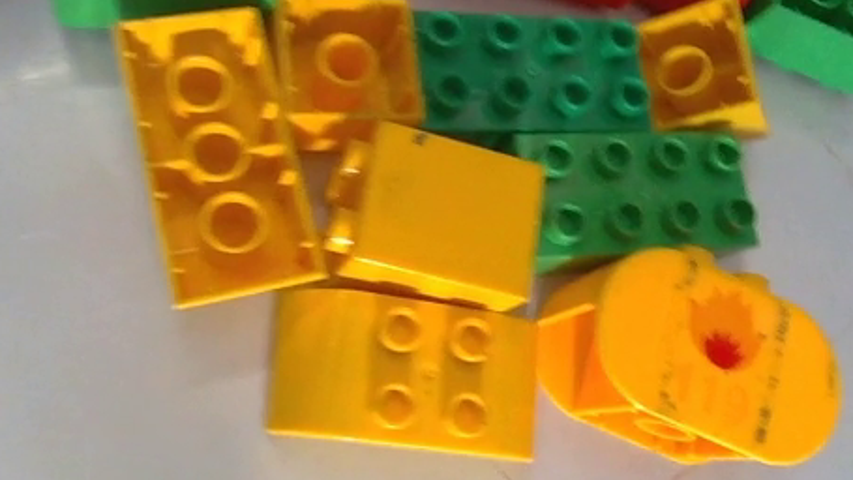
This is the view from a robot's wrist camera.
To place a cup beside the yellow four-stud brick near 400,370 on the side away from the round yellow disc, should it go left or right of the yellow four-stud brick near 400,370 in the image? Left.
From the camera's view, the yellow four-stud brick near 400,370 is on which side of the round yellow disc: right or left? Left.
